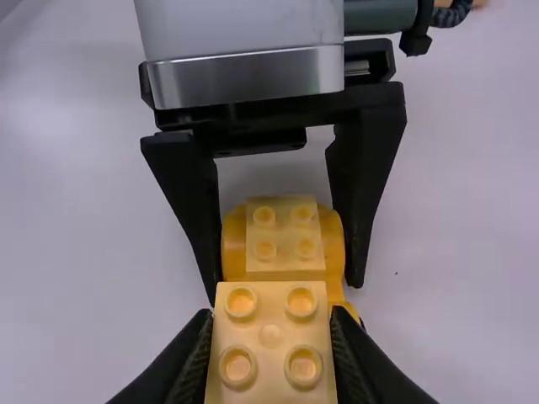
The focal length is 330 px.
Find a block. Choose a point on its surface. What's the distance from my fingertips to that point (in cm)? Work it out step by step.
Where the fingertips would meet: pixel (272, 326), depth ≈ 9.5 cm
Block: pixel (272, 355), depth ≈ 8.5 cm
Ahead = object depth - fingertip depth = 8.5 - 9.5 = -1.0 cm
Right of the fingertips ≈ 0.0 cm
Down from the fingertips ≈ 0.4 cm
Distance = sqrt(ahead^2 + right^2 + down^2) = sqrt((-1.0)^2 + 0.0^2 + 0.4^2) = 1.1 cm
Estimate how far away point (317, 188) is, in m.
0.20
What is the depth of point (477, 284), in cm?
16.5
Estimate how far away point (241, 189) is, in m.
0.20
